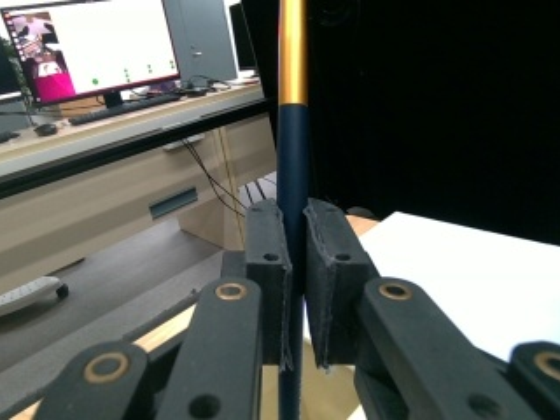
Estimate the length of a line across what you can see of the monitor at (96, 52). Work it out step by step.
Physical span ≈ 59.0 cm
Edges: (17, 58), (173, 48)
Apparent span = sqrt((173 - 17)^2 + (58 - 48)^2) = 156 px
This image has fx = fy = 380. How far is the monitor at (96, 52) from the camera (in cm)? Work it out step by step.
Distance = focal length * physical span / apparent span = 380 * 59.0 / 156 = 143.7 cm
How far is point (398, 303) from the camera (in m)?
0.066
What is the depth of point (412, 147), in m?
1.129
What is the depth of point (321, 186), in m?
1.388
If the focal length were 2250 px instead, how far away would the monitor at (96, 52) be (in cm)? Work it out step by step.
Distance = focal length * physical span / apparent span = 2250 * 59.0 / 156 = 851.0 cm
